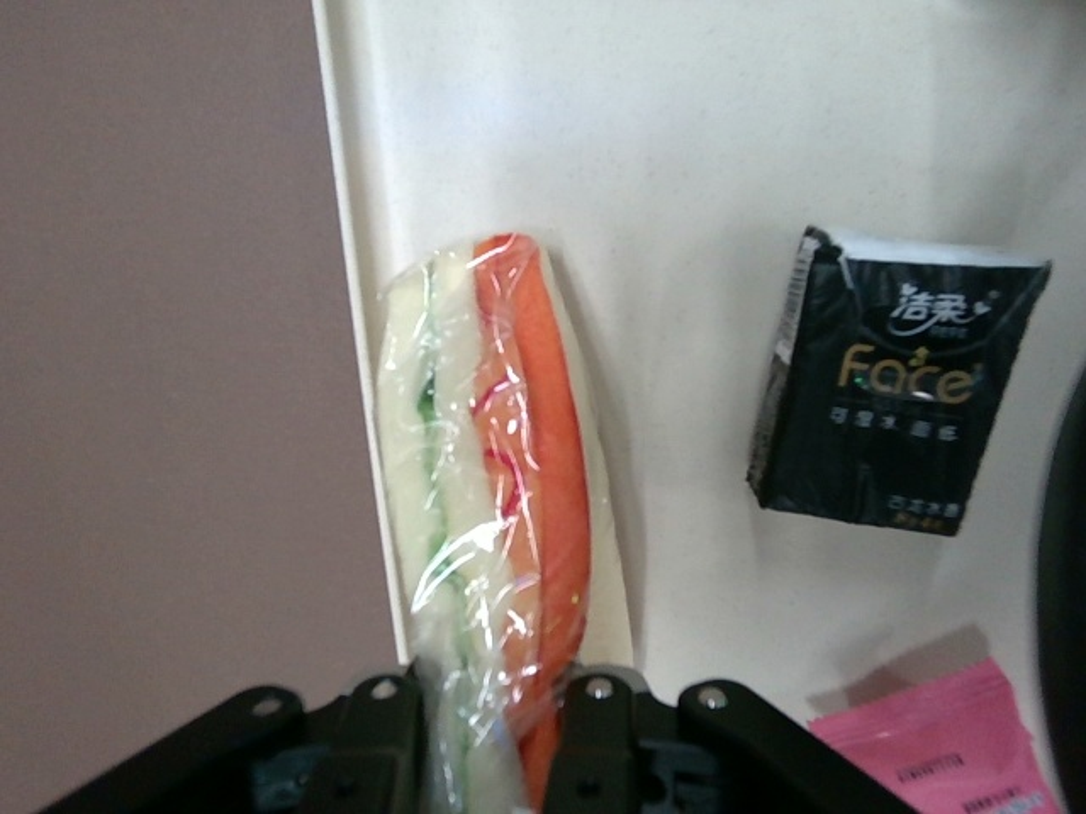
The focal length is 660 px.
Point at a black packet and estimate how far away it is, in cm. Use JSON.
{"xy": [900, 334], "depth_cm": 15.5}
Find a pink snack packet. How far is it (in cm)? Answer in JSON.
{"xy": [947, 745], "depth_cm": 18.4}
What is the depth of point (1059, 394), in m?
0.18
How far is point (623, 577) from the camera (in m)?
0.21
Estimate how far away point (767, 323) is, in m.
0.18
